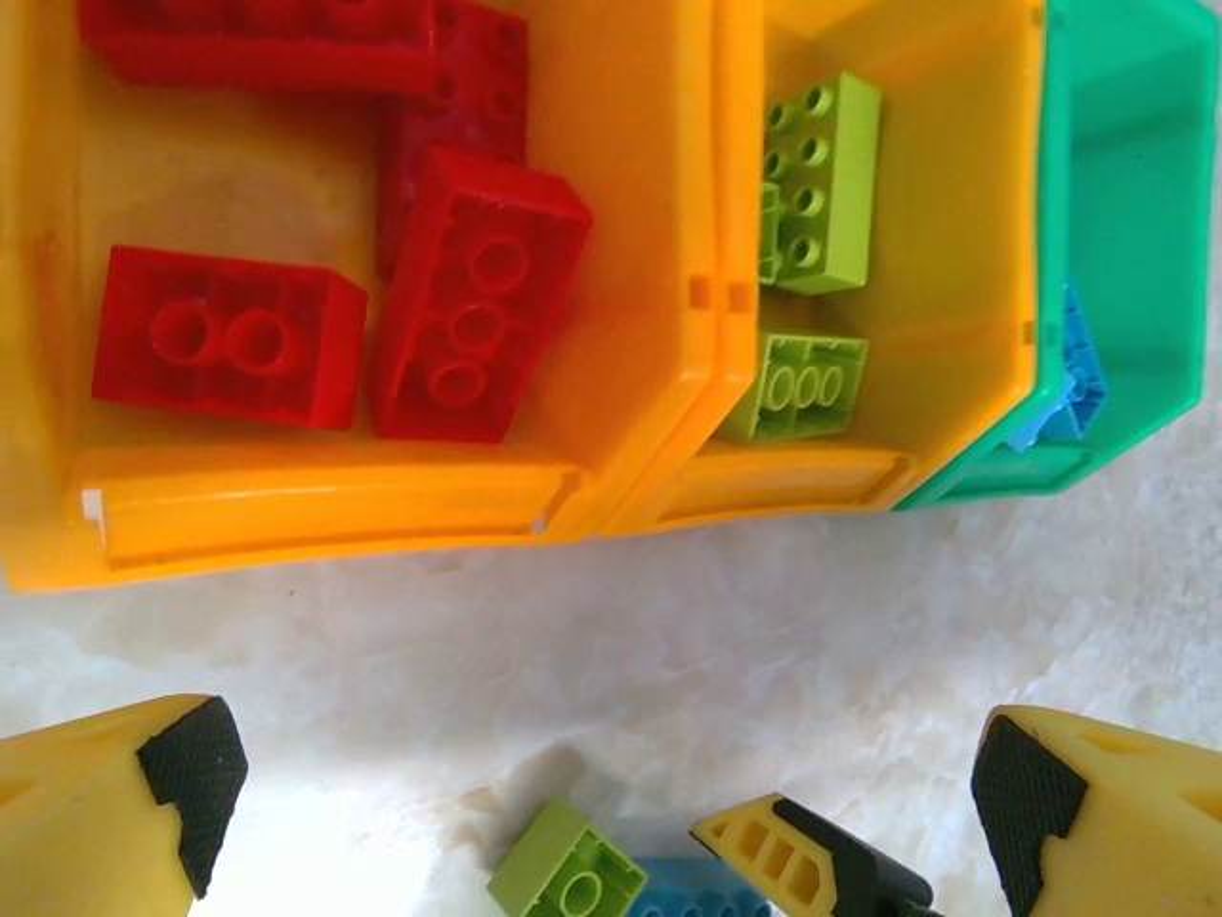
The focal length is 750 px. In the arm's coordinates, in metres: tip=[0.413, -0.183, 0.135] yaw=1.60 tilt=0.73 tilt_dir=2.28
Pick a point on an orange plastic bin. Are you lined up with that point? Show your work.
Orange plastic bin: at (346, 522)
Going straight down, the gripper lands at: (337, 591)
Error right in the picture ≈ -0.008 m
Error up in the picture ≈ 0.020 m
Picture right, in the arm's axes = (cos(yaw), sin(yaw)) = (cos(1.60), sin(1.60)) = (-0.029, 1.000)
Picture up, in the arm's axes = (-sin(yaw), cos(yaw)) = (-1.000, -0.029)
Move = error right × picture right + error up × picture up = -0.008 × (-0.029, 1.000) + 0.020 × (-1.000, -0.029) = (-0.020, -0.009) m
Target = tip + move = (0.413, -0.183) + (-0.020, -0.009) = (0.393, -0.192) m
Distance to move = √((-0.020)² + (-0.009)²) = 0.022 m
Lined up (within 0.02 m)? 0.022 ≥ 0.02, so no
